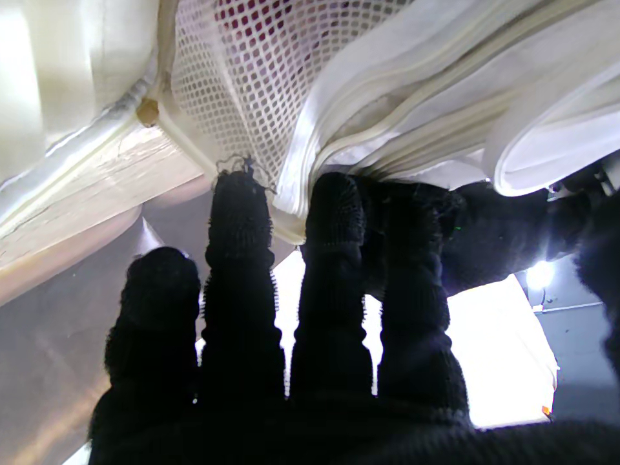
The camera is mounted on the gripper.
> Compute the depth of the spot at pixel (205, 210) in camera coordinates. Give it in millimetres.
632
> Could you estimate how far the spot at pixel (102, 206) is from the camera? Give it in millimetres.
427
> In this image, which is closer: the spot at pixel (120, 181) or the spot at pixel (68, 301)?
spot at pixel (120, 181)
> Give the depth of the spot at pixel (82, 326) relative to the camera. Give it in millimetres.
441
